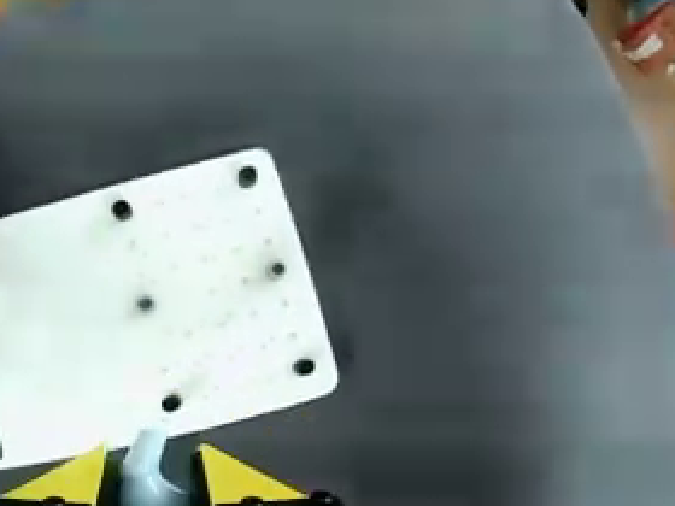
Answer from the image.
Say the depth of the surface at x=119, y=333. It's 27.7 centimeters away.
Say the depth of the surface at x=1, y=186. It's 28.1 centimeters away.
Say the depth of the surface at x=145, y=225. It's 29.4 centimeters away.
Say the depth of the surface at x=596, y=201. It's 39.7 centimeters away.
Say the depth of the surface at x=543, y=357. It's 35.2 centimeters away.
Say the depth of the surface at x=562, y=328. It's 36.1 centimeters away.
